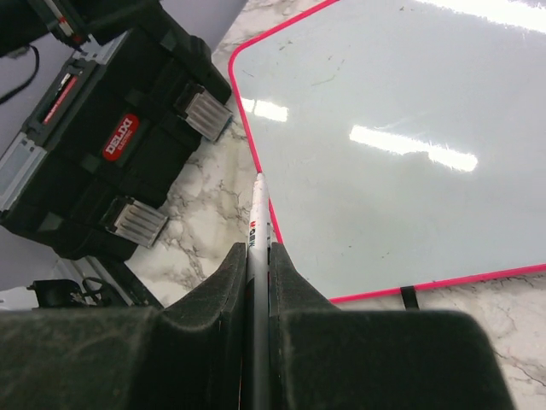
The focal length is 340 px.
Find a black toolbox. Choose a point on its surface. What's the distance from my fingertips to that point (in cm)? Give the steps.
Where the fingertips would meet: pixel (261, 251), depth ~ 14.9 cm
Black toolbox: pixel (90, 168), depth ~ 48.9 cm
Forward = object depth - fingertip depth = 48.9 - 14.9 = 34.0 cm
Right of the fingertips ~ -26.7 cm
Down from the fingertips ~ -7.6 cm
Distance = sqrt(forward**2 + right**2 + down**2) = sqrt(34.0**2 + (-26.7)**2 + (-7.6)**2) = 43.9 cm
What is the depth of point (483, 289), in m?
0.327
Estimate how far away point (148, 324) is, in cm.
3.4
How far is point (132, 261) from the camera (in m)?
0.605
